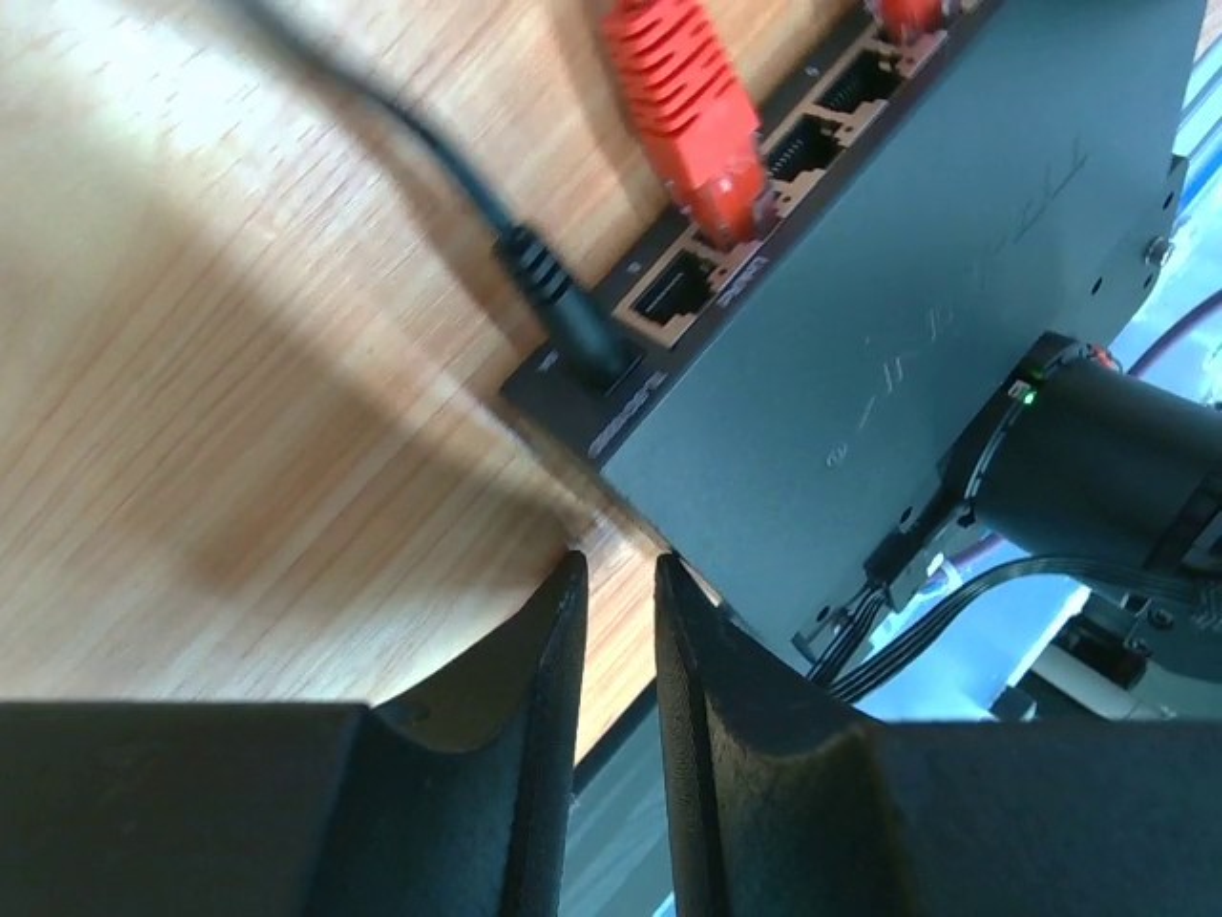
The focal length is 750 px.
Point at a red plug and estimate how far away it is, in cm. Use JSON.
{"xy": [690, 104], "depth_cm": 9.6}
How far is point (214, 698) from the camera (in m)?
0.108
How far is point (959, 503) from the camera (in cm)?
22.3
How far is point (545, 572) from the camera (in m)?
0.144
